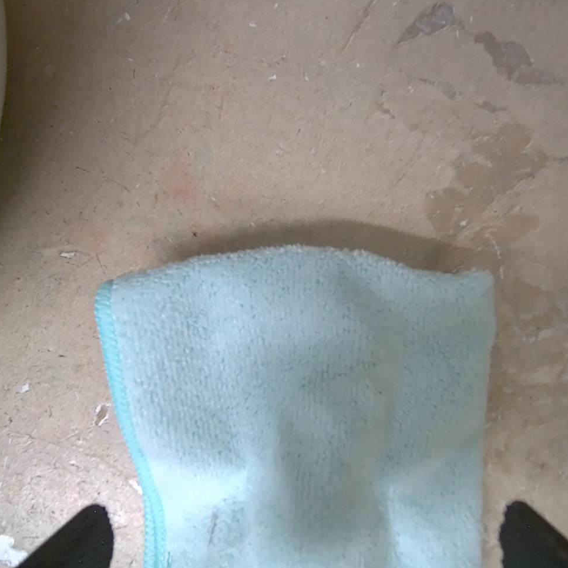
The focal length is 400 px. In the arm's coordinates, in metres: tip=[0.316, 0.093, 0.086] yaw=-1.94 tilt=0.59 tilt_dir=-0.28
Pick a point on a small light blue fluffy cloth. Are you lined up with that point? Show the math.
Small light blue fluffy cloth: at (298, 365)
Spot straight below the gripper: (311, 473)
Error right in the picture: about -0.005 m
Error up in the picture: about 0.035 m
Picture right, in the arm's axes = (cos(yaw), sin(yaw)) = (cos(-1.94), sin(-1.94)) = (-0.361, -0.933)
Picture up, in the arm's axes = (-sin(yaw), cos(yaw)) = (0.933, -0.361)
Move = error right * picture right + error up * picture up = -0.005 * (-0.361, -0.933) + 0.035 * (0.933, -0.361) = (0.034, -0.008) m
New position = tip + move = (0.316, 0.093) + (0.034, -0.008) = (0.350, 0.085) m
Distance to move = sqrt(0.034^2 + (-0.008)^2) = 0.035 m
Lined up (within 0.02 m)? 0.035 >= 0.02, so no
